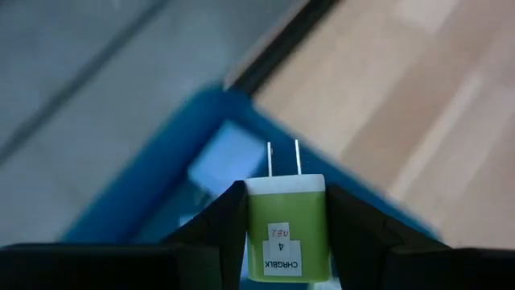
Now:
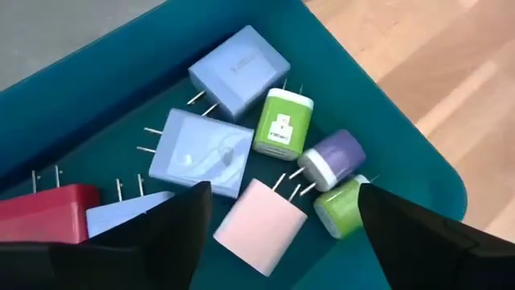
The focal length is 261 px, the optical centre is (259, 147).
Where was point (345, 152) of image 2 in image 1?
hidden
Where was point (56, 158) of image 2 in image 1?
hidden
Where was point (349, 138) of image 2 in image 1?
hidden
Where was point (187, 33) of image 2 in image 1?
[176, 152]
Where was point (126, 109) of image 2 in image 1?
[147, 219]
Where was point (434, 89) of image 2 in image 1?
[418, 122]
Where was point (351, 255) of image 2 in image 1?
out of view
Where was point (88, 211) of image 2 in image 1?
out of view
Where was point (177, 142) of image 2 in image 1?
hidden
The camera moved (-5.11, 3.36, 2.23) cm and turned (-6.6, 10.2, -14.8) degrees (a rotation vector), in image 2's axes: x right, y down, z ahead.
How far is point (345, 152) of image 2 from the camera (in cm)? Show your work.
In image 1: hidden, so can't triangulate
Depth by eye ≈ 17.1 cm
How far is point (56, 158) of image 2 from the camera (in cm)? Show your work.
In image 1: hidden, so can't triangulate
Depth by eye ≈ 17.6 cm
